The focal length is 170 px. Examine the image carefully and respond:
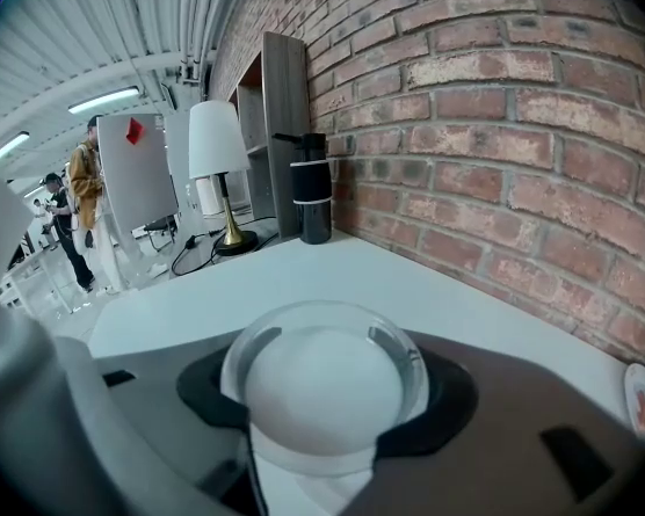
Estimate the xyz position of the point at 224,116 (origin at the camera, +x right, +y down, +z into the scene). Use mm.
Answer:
(-225, -318, 294)

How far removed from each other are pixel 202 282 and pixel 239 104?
62.6cm

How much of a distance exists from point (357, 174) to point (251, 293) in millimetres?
336

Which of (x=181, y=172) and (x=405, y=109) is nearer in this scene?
(x=405, y=109)

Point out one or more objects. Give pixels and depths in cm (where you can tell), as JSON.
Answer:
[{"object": "small white dish", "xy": [639, 400]}, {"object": "clear plastic cup", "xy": [323, 394]}, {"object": "table lamp", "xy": [217, 144], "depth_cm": 30.7}, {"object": "black tumbler", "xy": [312, 197], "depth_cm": 36.2}]

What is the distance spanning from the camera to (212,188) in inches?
31.57

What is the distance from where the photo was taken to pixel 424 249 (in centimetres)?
30.9

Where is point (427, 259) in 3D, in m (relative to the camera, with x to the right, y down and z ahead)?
(0.201, 0.005, 0.309)

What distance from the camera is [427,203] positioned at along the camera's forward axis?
0.272 metres

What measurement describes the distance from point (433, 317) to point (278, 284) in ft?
0.800

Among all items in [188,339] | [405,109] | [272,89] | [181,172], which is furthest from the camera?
[181,172]

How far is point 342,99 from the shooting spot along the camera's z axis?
1.027 feet

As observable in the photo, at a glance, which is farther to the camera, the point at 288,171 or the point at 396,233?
the point at 288,171

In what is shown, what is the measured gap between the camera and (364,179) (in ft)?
1.189

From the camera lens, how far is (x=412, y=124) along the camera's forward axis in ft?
0.763

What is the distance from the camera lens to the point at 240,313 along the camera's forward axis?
0.240 m

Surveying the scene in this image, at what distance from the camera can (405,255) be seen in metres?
0.348

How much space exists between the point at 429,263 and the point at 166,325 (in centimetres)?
46.1
